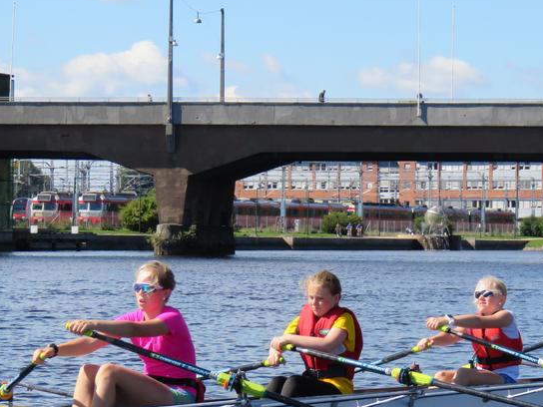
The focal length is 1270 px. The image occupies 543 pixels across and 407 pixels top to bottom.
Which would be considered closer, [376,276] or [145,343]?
[145,343]

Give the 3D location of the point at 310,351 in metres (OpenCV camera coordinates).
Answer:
(0.38, 1.44, 12.34)

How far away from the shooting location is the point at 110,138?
64903 millimetres

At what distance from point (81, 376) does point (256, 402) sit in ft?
5.83

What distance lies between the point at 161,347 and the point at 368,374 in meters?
7.45

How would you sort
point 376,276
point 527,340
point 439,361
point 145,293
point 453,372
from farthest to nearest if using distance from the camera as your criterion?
point 376,276 → point 527,340 → point 439,361 → point 453,372 → point 145,293

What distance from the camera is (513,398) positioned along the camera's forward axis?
45.5 feet

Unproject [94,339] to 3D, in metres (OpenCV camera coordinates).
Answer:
(-1.61, 1.25, 11.74)

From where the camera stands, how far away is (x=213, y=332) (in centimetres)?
2600

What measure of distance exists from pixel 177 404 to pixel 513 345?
431cm

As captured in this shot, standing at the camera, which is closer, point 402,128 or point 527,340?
point 527,340

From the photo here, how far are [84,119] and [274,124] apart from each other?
31.2ft

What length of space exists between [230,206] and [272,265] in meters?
12.9

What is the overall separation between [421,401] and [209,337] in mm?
11785

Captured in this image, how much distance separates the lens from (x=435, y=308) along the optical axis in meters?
34.2

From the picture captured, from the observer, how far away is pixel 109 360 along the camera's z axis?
68.7 ft

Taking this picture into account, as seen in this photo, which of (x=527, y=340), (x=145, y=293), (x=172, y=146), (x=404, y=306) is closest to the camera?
(x=145, y=293)

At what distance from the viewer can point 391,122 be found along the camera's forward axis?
61.9m

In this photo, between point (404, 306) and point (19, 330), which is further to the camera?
point (404, 306)

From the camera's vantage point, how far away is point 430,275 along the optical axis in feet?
179

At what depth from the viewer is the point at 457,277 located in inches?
2124

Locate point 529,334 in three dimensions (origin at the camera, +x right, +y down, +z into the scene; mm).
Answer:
(5502, 2799, 26842)

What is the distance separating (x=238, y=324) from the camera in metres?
27.9
